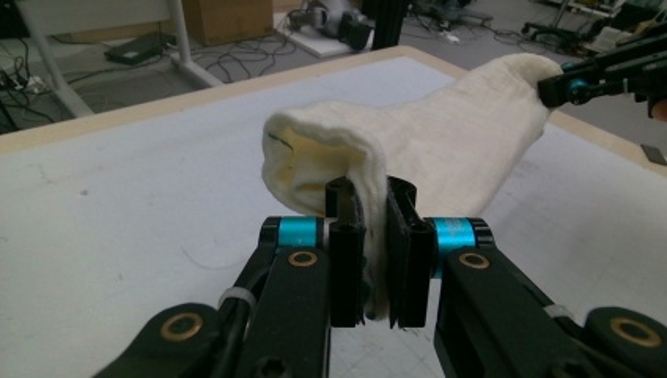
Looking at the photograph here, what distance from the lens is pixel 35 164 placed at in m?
0.303

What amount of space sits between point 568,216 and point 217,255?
316 millimetres

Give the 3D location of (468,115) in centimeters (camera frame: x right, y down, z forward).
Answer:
(9.0, -4.7, 22.5)

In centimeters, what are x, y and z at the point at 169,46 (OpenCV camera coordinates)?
(-99.8, -86.1, 206.5)

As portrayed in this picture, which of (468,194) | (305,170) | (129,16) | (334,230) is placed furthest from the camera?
(129,16)

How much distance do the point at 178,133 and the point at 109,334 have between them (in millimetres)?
218

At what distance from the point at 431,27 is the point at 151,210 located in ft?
10.931

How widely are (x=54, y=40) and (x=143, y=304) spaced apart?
2618 mm

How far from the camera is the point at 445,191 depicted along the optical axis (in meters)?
0.171

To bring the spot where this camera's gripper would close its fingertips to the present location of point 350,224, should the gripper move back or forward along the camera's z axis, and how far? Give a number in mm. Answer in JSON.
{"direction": "back", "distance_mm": 32}

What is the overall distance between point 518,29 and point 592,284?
3825 mm

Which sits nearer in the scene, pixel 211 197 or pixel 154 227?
pixel 154 227

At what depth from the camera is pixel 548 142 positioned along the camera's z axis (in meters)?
0.422

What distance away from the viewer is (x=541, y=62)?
27.1 centimetres

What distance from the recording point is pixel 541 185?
35.4 centimetres

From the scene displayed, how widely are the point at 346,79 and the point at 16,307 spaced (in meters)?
0.430

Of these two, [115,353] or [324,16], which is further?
[324,16]

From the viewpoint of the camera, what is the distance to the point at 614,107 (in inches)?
86.11

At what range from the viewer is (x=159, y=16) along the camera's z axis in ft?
5.452

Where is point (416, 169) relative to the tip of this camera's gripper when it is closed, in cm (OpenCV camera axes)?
(3.2, -1.6, 6.1)

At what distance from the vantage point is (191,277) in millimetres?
233

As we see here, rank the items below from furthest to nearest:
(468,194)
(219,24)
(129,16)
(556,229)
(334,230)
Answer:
(219,24) → (129,16) → (556,229) → (468,194) → (334,230)

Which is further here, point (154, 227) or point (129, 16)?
point (129, 16)

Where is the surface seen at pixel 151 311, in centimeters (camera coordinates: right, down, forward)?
(-11.4, 7.8, 21.3)

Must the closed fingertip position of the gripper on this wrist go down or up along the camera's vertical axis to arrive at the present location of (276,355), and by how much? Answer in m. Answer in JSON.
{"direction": "down", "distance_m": 0.017}

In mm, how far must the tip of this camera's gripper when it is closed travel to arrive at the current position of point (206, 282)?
164

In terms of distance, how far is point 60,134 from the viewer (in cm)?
36.5
